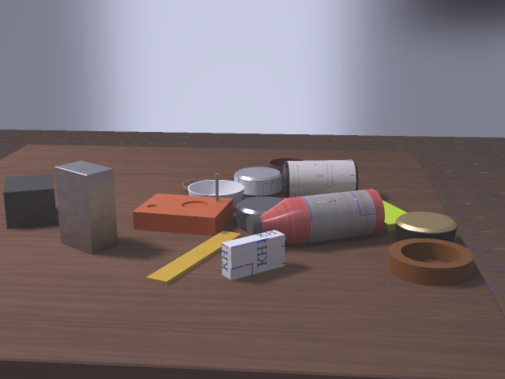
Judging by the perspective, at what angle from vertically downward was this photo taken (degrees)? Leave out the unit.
74

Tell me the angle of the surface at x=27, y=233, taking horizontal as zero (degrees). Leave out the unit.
0

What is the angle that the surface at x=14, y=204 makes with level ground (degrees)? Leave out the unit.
90

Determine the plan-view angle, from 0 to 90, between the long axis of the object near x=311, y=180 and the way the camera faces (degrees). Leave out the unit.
86

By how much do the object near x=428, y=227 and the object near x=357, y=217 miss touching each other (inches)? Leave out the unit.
0.6

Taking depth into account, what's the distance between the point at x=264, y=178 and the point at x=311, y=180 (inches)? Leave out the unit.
3.4

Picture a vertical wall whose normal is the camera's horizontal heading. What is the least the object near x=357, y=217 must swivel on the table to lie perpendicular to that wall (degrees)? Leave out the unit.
70

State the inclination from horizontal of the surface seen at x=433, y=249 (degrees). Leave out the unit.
90

